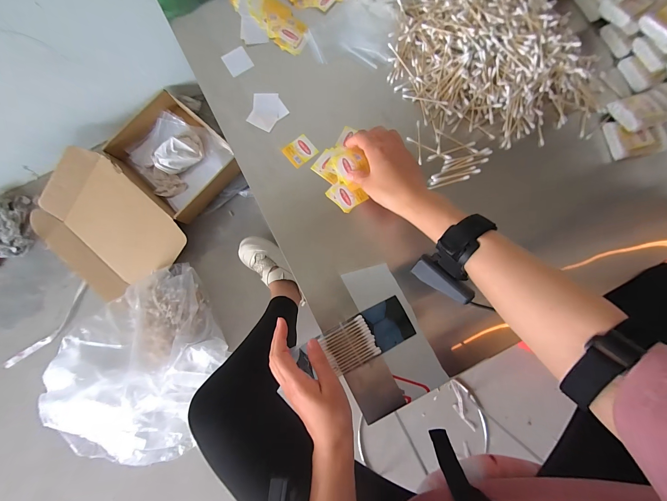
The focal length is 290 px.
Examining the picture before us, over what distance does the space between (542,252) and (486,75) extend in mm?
764

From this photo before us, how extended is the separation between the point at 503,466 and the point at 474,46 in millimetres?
587

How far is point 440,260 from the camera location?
32.2 cm

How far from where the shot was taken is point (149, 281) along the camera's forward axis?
78.2cm

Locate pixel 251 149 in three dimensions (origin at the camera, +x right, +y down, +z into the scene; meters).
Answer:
(-0.124, -0.152, 0.434)

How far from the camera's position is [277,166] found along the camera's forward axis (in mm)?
435

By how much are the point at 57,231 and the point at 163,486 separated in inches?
35.00

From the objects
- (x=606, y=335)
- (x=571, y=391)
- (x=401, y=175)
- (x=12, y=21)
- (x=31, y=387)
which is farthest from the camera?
(x=31, y=387)

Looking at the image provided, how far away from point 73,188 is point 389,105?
3.094 feet

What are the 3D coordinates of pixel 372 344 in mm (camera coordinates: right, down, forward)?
(54, 128, 394)

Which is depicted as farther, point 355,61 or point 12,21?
point 12,21

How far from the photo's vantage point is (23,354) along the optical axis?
2.760 feet

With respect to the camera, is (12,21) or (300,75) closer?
(300,75)

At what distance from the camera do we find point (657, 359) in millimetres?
192

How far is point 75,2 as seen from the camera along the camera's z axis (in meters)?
0.721

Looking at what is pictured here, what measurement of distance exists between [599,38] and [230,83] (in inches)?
23.39

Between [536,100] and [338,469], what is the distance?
0.558 metres

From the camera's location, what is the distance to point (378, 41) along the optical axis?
1.473 feet

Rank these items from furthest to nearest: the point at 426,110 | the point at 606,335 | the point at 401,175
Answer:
1. the point at 426,110
2. the point at 401,175
3. the point at 606,335

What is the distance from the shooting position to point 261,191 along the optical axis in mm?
425

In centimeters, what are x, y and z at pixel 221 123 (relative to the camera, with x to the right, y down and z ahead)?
(-17.0, -19.2, 43.7)

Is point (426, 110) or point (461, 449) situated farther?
point (461, 449)

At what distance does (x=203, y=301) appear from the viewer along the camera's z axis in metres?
0.852
